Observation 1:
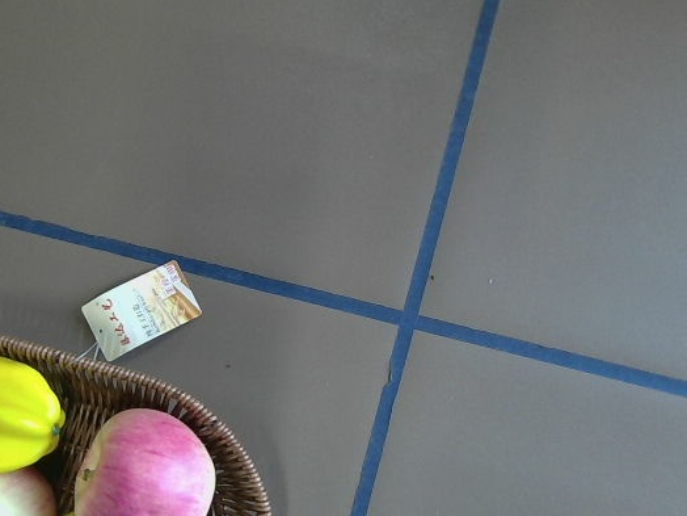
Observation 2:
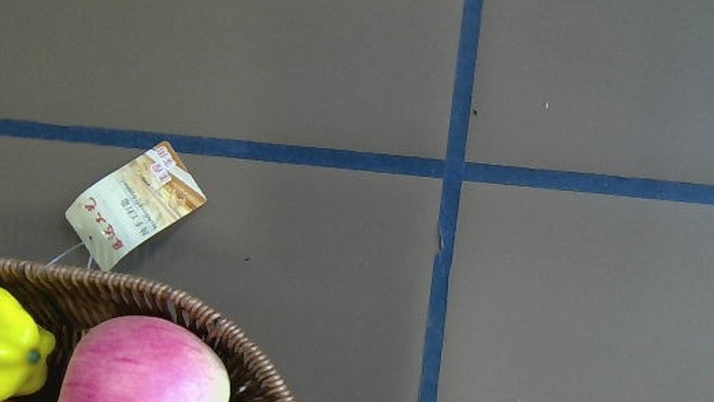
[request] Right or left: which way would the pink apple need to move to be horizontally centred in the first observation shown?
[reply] Right.
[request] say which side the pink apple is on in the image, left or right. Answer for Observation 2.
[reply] Left.
